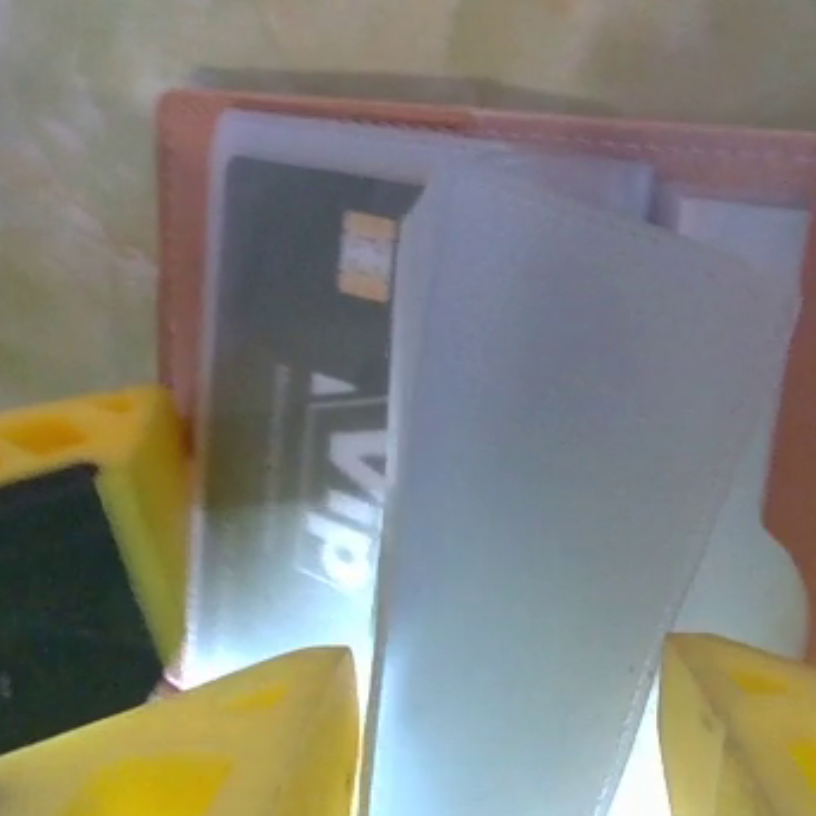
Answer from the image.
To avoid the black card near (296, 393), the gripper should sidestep right.
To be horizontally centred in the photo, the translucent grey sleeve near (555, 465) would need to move left.
